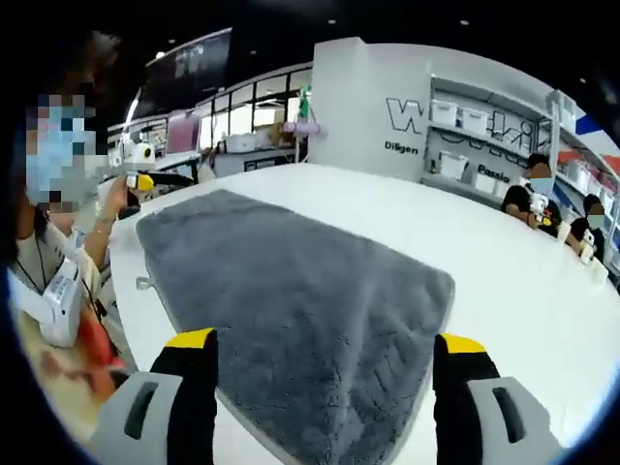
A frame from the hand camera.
Find out if the point at (455, 212) is farther than 10 inches from the camera
yes
please estimate depth for the point at (370, 134)
Report lengths in inches. Number only.
97.6
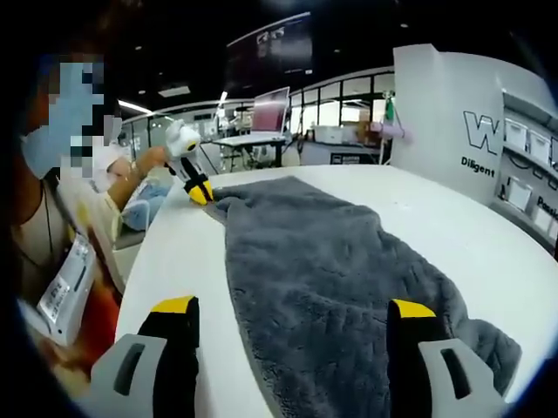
Find out if the point at (334, 224) is farther than 28 inches from the camera
no
please estimate depth for the point at (361, 114)
Report lengths in inches. Number only.
136.4
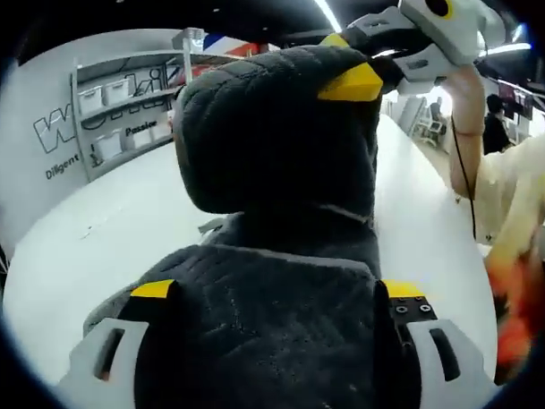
Find out if the point at (131, 99) is farther than 100 inches from the camera
no
please estimate depth for the point at (232, 328)
Report lengths in inches. Number only.
3.0
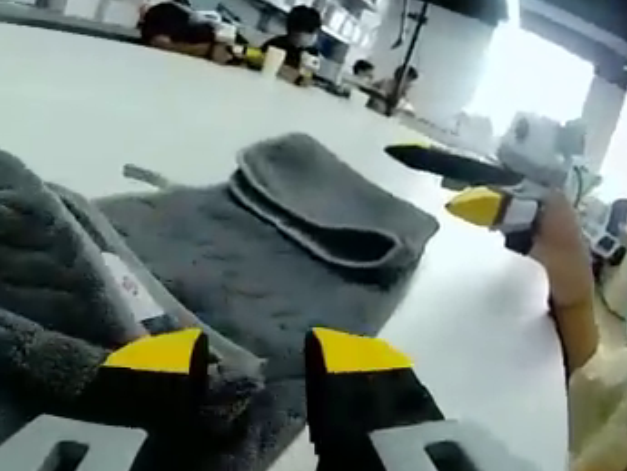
Find out if the point at (255, 284) is farther than 5.7 inches from the camera
yes
please estimate depth for the point at (533, 97)
Report lengths in inches. Number only.
192.5
